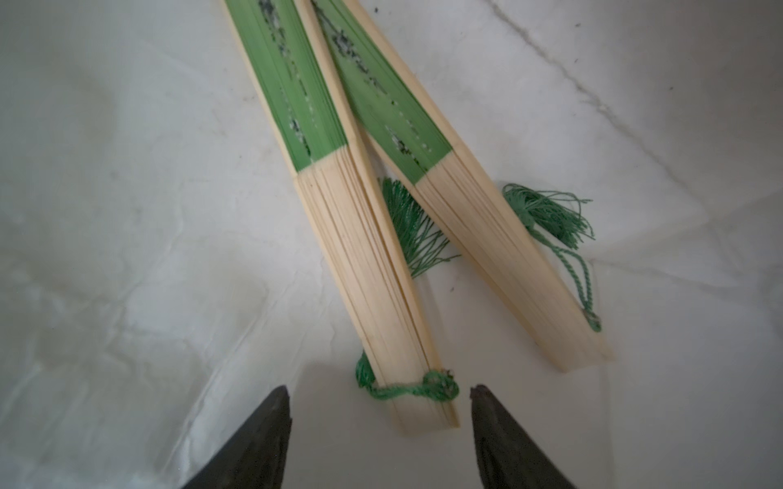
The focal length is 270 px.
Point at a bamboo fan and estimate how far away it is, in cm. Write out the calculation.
Position in the image: (335, 182)
Endpoints: (301, 199), (372, 171)
Span in the image = √((372 - 301)² + (199 - 171)²) = 76 px
Real span ≈ 2.7 cm
Depth = focal length × real span / span in the image = 270 × 2.7 / 76 = 9.6 cm
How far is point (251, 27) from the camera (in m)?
0.092
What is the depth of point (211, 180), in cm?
10.2
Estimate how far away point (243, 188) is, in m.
0.106
